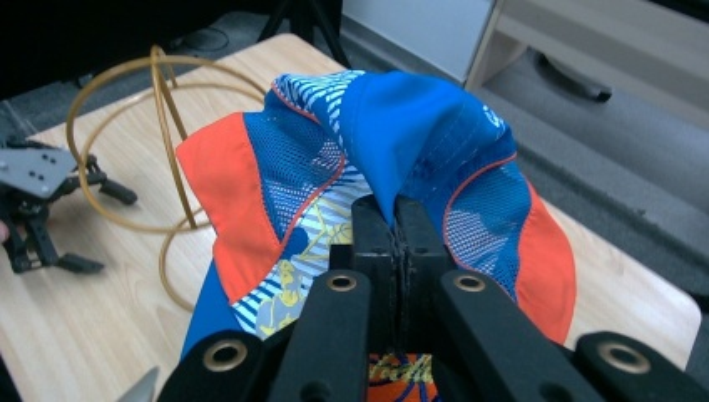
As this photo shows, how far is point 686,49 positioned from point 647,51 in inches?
3.60

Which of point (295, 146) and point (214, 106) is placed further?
point (214, 106)

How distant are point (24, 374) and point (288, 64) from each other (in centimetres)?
57.1

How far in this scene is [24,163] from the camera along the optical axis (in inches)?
12.95

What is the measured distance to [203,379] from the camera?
2.02 inches

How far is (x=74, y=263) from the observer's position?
1.241 ft

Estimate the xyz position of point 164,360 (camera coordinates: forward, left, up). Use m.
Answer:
(0.359, 0.188, -0.159)

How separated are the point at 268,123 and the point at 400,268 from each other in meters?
0.10

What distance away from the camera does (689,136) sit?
1.66 meters

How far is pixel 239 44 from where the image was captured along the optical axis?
5.953 feet

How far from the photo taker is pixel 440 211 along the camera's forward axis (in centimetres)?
14.7

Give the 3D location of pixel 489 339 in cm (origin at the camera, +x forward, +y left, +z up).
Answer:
(5.5, -2.1, -2.1)

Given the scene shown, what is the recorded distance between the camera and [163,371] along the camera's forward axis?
1.163 ft

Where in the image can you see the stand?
(163,92)

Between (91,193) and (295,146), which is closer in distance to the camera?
(295,146)

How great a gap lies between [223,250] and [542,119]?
1796 millimetres

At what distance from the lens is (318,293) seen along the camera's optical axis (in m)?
0.07

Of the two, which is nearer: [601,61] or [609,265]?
[609,265]
